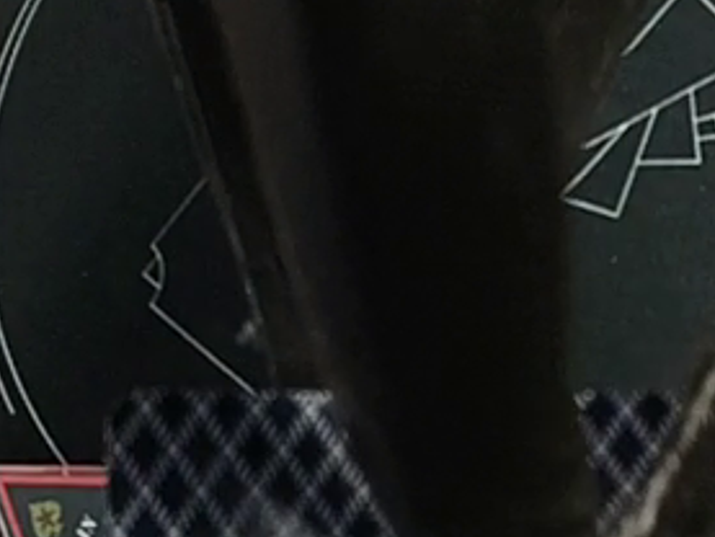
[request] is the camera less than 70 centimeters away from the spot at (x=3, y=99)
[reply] Yes
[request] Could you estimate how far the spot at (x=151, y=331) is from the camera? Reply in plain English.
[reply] 26 centimeters from the camera.
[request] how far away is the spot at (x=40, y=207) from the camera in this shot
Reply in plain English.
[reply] Somewhere near 29 centimeters.
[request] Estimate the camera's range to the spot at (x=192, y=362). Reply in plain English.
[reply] The camera is 25 centimeters from the spot at (x=192, y=362).
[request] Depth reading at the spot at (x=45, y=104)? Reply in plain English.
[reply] Looks like 31 centimeters.
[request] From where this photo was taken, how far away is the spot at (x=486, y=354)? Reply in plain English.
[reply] I'd say 4 centimeters.
